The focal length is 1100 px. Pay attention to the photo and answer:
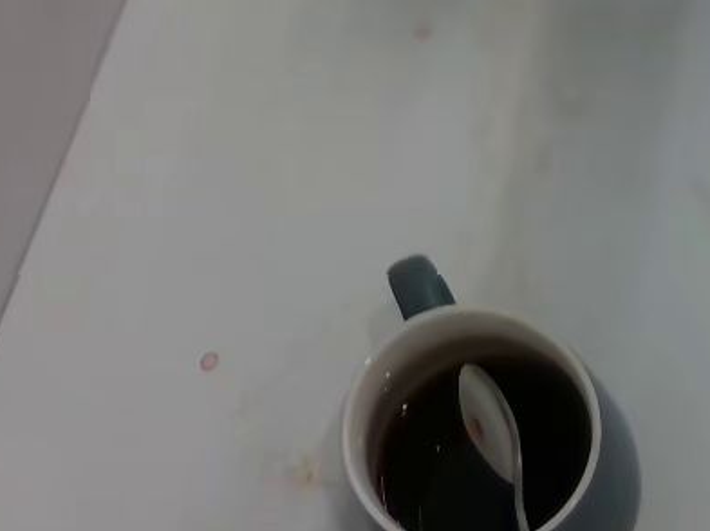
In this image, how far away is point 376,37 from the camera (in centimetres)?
52.2

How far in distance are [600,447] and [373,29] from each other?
0.259 meters

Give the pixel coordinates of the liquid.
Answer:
(553,430)

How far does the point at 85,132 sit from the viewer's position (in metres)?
0.551

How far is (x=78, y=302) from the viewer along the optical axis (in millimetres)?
510

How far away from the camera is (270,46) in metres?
0.539

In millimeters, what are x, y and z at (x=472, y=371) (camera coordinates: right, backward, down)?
(41, -391, 37)

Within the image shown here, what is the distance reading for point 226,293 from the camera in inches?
19.23

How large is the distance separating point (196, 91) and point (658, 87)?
0.219 meters

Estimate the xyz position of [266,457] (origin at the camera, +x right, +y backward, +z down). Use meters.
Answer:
(-0.036, -0.451, 0.079)

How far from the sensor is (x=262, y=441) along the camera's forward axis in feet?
1.491

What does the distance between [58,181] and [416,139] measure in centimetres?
18.3

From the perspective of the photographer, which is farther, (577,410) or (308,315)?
(308,315)

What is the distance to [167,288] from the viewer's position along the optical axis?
49.9cm

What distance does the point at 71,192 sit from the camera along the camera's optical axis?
0.538 metres
